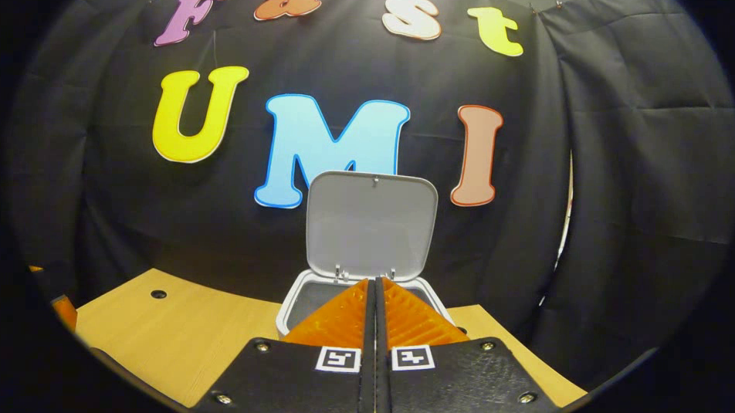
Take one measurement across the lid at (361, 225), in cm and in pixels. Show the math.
True size ≈ 18.5 cm
Edge pixels: (307, 221), (432, 232)
Size in pixels = √((432 - 307)² + (232 - 221)²) = 125 px
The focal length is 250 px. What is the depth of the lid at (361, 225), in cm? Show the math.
Distance = focal length × true size / size in pixels = 250 × 18.5 / 125 = 37.0 cm
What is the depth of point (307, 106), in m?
0.53
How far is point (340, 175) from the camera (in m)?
0.33
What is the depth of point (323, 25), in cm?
57.1
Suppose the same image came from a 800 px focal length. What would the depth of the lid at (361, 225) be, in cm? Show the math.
Distance = focal length × true size / size in pixels = 800 × 18.5 / 125 = 118.4 cm
